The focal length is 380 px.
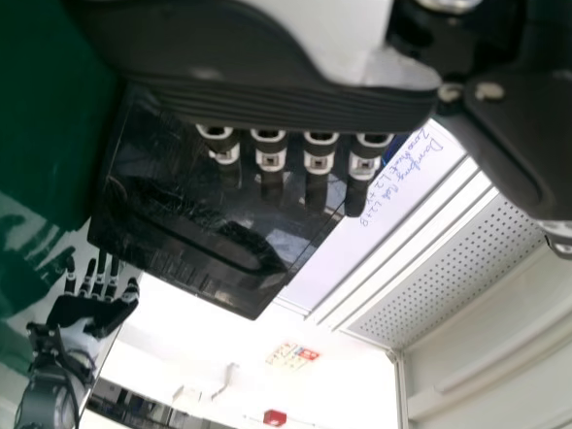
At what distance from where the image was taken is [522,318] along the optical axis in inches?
28.07

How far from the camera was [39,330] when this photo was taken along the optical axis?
11.28 inches

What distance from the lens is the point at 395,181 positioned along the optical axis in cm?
73.3

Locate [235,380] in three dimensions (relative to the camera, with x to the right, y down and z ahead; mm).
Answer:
(-164, 538, 1158)

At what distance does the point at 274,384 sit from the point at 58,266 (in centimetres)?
93.4

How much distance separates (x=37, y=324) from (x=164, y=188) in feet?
0.583

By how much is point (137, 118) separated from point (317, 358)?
919 millimetres

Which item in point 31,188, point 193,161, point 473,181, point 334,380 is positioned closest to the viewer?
point 31,188

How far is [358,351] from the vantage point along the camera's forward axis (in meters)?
1.019

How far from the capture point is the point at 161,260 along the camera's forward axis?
42.7cm

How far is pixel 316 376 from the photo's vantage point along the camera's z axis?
3.656 ft

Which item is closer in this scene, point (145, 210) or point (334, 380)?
point (145, 210)

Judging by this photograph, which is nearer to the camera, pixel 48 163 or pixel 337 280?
pixel 48 163

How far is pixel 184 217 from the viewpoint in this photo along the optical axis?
0.383 meters

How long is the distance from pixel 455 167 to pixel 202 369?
95.4 cm

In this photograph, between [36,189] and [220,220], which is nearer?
[36,189]

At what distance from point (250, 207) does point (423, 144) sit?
1.478ft

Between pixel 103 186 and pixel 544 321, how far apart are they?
2.665 ft

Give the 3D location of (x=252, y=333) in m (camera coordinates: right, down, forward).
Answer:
(-0.096, 0.333, 1.037)

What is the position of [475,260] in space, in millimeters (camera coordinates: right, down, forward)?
(426, 105, 794)

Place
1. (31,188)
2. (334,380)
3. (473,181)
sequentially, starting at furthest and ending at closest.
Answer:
(334,380) > (473,181) > (31,188)

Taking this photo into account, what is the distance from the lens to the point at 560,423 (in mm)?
533

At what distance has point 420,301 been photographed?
0.875m
